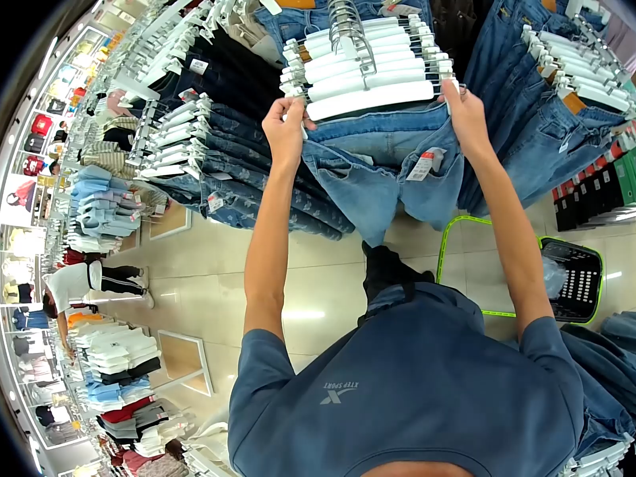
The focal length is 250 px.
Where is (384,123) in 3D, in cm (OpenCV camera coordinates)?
(10.7, -19.9, 37.4)

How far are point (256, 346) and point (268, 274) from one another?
0.130 meters

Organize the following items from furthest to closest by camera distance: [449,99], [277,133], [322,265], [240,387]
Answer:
[322,265] → [277,133] → [449,99] → [240,387]

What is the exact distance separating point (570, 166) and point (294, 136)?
887 millimetres

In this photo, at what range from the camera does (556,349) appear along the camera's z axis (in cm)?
16.3

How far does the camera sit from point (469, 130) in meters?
0.278

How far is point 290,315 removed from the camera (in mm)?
1700

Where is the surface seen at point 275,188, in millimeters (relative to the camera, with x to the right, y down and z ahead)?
(-69, -81, 387)

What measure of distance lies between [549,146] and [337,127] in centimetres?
55.7

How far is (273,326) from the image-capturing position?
0.337 metres

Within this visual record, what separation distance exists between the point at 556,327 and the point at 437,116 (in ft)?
1.166

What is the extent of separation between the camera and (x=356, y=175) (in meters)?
0.533

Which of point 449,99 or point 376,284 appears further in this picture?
point 376,284

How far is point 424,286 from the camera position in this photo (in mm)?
568

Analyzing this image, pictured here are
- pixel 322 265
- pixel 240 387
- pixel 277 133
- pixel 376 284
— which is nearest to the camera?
pixel 240 387

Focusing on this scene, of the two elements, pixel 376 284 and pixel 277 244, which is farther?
pixel 376 284

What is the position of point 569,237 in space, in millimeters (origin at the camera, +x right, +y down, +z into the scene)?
(1677, -54, 977)

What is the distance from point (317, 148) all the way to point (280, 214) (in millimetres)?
139

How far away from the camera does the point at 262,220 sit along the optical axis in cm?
39.0

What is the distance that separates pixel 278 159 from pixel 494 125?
65.7 cm

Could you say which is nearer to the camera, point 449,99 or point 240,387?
point 240,387

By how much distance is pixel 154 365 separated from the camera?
54.14 inches

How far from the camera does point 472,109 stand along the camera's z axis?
0.893 ft
